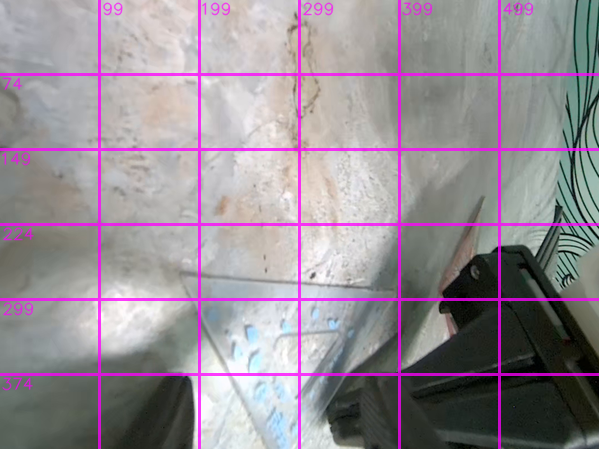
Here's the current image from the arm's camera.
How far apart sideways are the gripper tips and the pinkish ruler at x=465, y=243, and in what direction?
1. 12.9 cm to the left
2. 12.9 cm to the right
2
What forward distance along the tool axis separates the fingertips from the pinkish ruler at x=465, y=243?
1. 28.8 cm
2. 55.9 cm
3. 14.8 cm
3
